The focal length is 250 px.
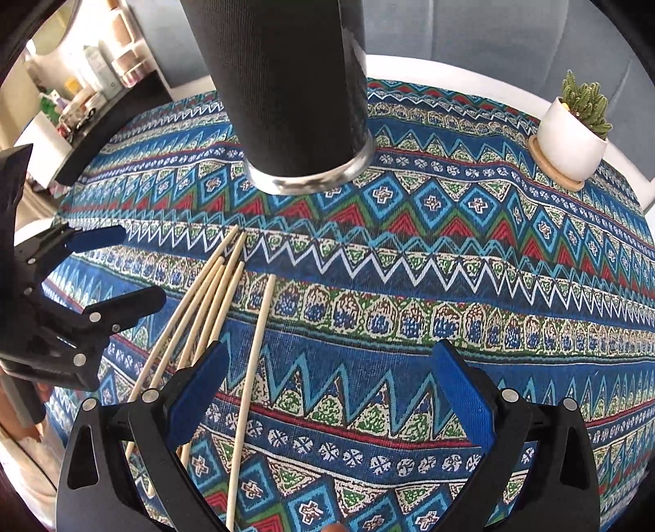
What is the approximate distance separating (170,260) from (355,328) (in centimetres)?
14.8

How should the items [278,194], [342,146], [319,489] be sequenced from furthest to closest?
[278,194] > [342,146] > [319,489]

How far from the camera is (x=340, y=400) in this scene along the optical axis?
12.1cm

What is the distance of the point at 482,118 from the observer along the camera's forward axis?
204 mm

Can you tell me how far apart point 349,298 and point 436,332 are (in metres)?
0.054

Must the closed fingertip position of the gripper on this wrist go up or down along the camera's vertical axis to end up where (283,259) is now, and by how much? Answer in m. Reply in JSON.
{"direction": "up", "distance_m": 0.045}

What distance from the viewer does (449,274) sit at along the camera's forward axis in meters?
0.139

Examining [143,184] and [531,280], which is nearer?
[531,280]

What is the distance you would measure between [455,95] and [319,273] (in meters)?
0.283

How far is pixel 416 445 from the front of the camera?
0.103 metres

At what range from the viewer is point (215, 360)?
3.67 inches

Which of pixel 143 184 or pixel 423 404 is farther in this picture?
pixel 143 184

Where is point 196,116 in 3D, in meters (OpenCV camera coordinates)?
(-0.188, -0.225, 0.275)

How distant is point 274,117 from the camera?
0.417 ft

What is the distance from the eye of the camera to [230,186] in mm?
196

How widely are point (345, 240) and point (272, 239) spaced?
0.049m

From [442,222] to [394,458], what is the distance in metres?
0.148

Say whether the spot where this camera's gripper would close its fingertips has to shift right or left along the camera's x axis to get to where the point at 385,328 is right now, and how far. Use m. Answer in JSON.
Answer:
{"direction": "right", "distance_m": 0.031}

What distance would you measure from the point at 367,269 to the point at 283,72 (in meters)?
0.122

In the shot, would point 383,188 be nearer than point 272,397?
No

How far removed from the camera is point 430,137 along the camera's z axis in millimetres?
193

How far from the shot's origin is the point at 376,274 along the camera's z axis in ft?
0.480

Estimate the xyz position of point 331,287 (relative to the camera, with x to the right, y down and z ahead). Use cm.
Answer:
(0.3, 0.9, 14.8)

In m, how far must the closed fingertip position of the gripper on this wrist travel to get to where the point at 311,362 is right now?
0.016

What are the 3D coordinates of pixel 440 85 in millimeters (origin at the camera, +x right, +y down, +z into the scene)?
(182, -299, 289)

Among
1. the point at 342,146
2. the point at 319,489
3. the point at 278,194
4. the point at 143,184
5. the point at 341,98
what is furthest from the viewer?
the point at 143,184

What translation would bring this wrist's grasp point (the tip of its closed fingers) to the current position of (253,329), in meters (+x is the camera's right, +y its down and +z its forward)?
(-0.045, -0.003, 0.013)
